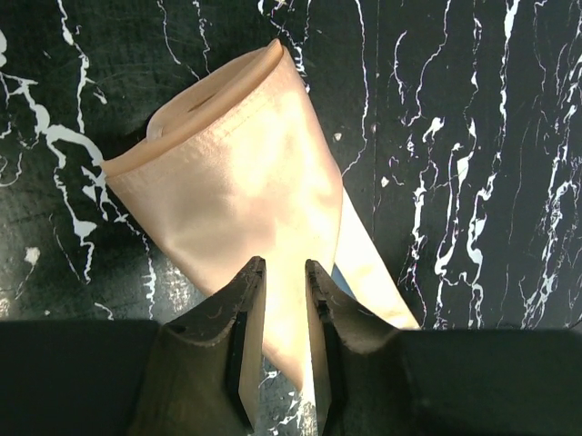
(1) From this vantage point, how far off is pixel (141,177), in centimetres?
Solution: 12.7 centimetres
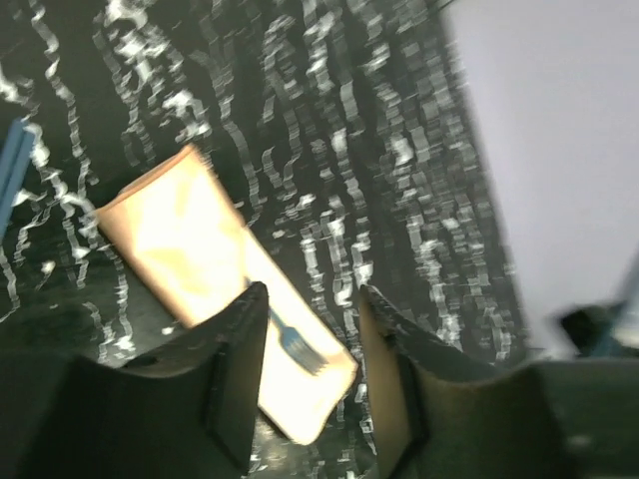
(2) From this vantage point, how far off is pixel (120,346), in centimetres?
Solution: 27.1 centimetres
